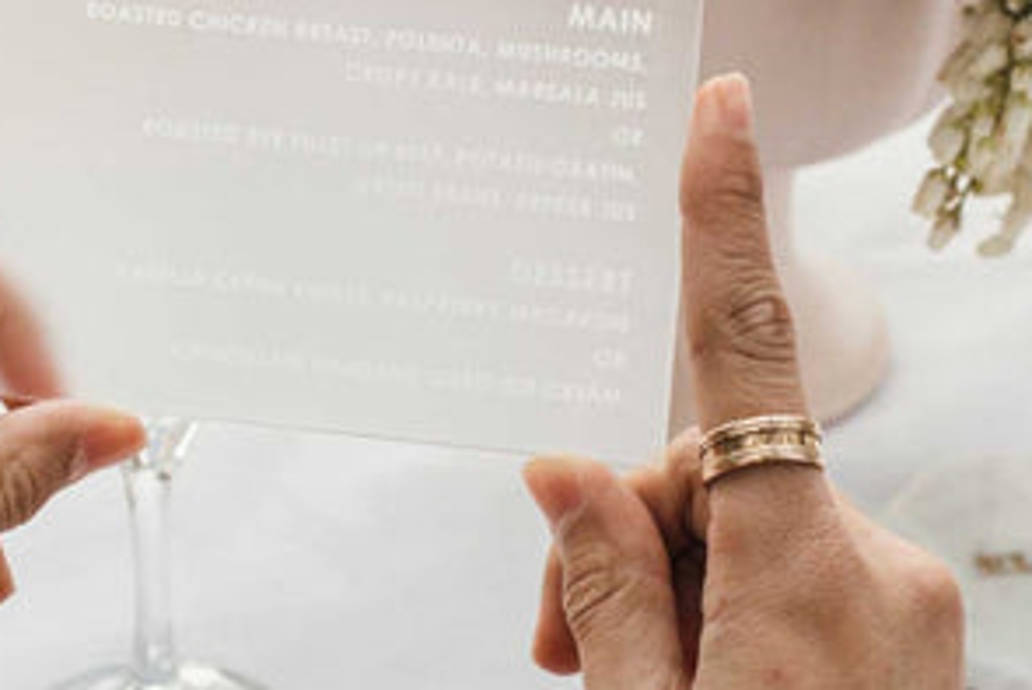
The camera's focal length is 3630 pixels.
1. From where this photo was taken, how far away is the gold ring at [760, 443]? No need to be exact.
62 centimetres
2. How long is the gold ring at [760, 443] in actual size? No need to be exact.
2 centimetres
